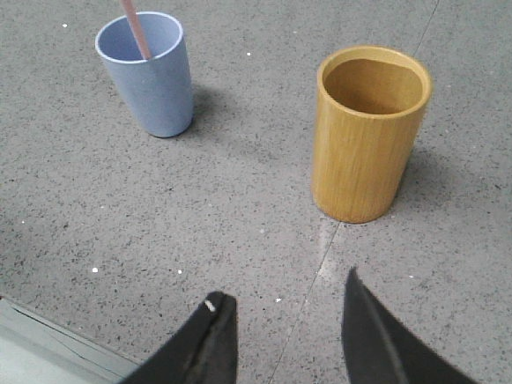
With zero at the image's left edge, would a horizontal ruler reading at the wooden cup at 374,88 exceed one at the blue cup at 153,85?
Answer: yes
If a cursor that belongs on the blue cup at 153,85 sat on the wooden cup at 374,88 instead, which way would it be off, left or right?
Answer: right
